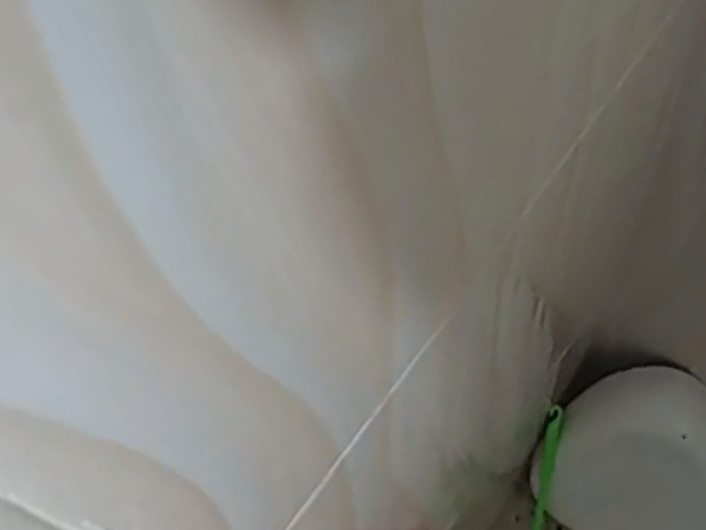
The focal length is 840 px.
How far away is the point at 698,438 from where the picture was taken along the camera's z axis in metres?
1.045

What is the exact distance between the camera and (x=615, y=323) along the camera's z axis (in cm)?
112.4

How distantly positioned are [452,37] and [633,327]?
488 mm

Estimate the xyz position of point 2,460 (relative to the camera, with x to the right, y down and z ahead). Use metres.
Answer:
(-0.085, 0.048, 0.210)

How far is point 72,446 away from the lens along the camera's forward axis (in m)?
0.231

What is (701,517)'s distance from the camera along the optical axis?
3.735ft

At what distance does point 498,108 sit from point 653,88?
0.535 ft

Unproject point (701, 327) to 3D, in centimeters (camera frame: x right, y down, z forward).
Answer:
(44.5, 7.9, 103.5)

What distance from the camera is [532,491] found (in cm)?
127.1

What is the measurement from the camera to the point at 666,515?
3.853 feet

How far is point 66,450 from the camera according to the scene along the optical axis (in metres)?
0.230

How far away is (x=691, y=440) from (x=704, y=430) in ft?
0.071

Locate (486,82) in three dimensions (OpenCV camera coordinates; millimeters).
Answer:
(139, -189, 866)

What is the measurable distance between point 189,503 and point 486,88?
0.648 meters

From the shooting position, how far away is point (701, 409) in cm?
106.3

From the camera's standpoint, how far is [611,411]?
1.119 m
